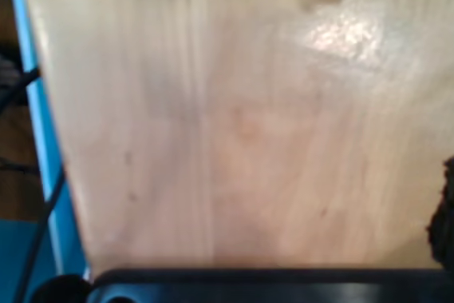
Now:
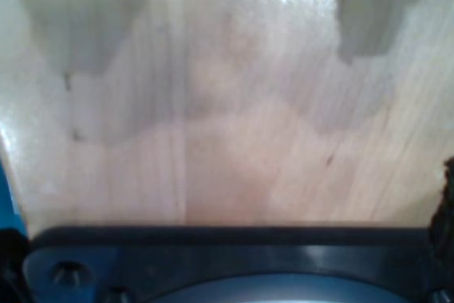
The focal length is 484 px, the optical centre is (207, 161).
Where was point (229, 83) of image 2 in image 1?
[242, 156]
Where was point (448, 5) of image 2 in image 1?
[395, 99]
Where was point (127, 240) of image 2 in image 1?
[168, 279]
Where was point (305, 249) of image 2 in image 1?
[314, 287]
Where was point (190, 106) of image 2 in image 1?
[214, 173]
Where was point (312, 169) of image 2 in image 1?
[311, 220]
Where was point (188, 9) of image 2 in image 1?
[211, 108]
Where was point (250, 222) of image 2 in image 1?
[265, 265]
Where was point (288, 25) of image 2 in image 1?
[281, 115]
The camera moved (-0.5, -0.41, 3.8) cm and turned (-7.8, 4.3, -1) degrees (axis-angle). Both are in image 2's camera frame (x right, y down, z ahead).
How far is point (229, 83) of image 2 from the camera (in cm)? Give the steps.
Same point in image 1: (242, 156)
Lens distortion: small
Corrected for the turn = (242, 156) rotated by (7.8, -4.3, 1) degrees = (206, 90)
Shift in x = 206 - 229 = -23 px
Pixels from centre = 206 - 207 = -1 px
Depth = (focal length * move right - pixels from centre * move ahead) / shift = (484 * (-0.5) - (-1) * 3.8) / (-23) = (-242 - (-3.8)) / (-23) = -238.2 / (-23) = 10.4 cm
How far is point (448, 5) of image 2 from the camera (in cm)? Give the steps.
Same point in image 1: (395, 99)
Lens distortion: small
Corrected for the turn = (395, 99) rotated by (7.8, -4.3, 1) degrees = (360, 36)
Shift in x = 360 - 448 = -88 px
Pixels from centre = 360 - 207 = 153 px
Depth = (focal length * move right - pixels from centre * move ahead) / shift = (484 * (-0.5) - 153 * 3.8) / (-88) = (-242 - 581.4) / (-88) = -823.4 / (-88) = 9.4 cm
